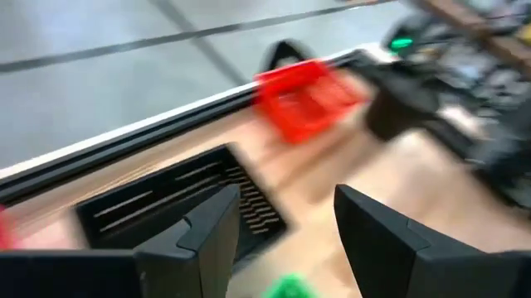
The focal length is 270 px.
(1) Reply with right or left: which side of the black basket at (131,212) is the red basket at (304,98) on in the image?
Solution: Right.
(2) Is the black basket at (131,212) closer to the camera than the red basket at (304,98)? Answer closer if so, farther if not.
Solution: Closer.
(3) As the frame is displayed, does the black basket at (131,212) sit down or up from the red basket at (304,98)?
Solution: Down.
